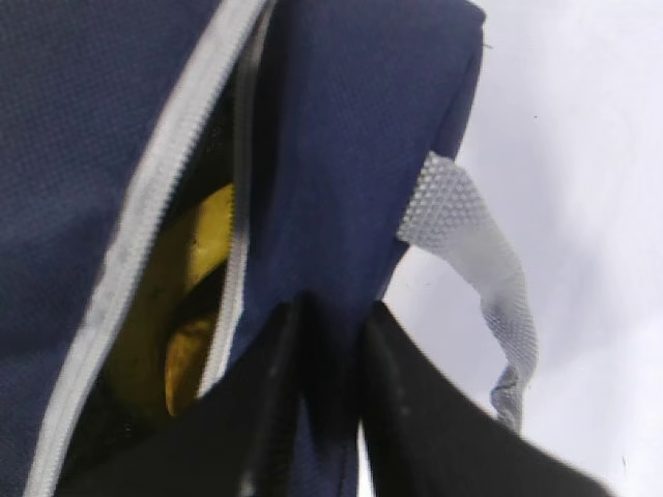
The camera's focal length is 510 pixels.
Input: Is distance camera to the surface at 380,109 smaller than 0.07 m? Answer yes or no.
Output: No
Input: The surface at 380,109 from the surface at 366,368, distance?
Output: Around 0.053 m
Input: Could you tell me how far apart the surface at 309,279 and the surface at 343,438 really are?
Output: Around 0.035 m
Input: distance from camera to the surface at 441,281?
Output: Around 0.337 m
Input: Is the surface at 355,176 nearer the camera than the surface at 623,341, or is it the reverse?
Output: The surface at 355,176
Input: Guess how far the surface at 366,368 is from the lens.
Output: Around 0.102 m
